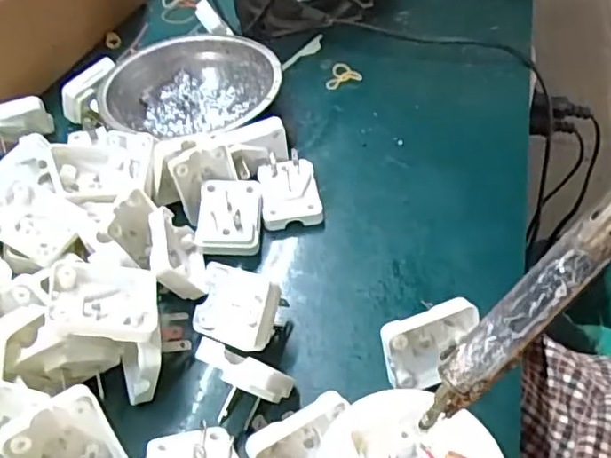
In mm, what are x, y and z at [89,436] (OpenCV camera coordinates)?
(-93, 89, 258)

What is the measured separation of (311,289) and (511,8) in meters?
0.344

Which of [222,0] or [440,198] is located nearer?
[440,198]

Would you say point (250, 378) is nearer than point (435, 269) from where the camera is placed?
Yes

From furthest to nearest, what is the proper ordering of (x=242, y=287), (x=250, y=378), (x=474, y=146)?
(x=474, y=146)
(x=242, y=287)
(x=250, y=378)

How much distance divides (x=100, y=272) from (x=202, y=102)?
198 millimetres

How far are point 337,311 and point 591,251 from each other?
7.32 inches

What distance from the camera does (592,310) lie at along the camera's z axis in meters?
0.797

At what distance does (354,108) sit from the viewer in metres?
0.450

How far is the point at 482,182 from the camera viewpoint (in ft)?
1.278

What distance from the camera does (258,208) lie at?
1.207ft

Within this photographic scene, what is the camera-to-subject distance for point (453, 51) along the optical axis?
475mm

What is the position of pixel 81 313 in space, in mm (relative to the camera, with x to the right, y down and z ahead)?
(-104, 39, 278)

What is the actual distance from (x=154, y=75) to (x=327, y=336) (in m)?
0.261

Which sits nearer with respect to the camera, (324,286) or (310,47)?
(324,286)

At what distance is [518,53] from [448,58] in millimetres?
55

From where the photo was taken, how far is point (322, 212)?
37.3 centimetres

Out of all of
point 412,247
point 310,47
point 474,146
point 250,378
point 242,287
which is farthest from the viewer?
point 310,47

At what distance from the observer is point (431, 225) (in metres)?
0.369

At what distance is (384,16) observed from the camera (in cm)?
53.1

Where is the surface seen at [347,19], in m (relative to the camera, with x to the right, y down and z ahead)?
(0.037, -0.184, 0.525)

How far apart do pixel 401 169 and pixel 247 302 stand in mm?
154

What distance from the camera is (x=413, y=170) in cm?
40.1
